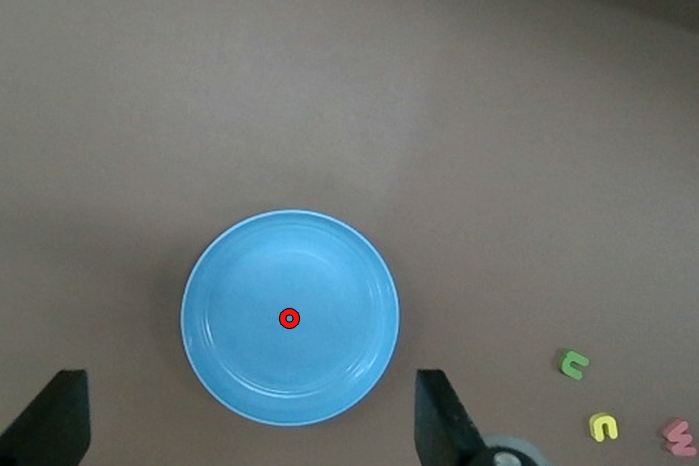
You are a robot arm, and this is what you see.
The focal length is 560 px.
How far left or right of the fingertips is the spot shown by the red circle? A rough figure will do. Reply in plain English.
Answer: I need to move sideways to line up with the spot shown by the red circle, and the move is 1 cm to the right.
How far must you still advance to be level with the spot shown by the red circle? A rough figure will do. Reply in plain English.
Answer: Along the gripper's pointing direction, the spot shown by the red circle lies ahead of the fingertips by 35 cm.
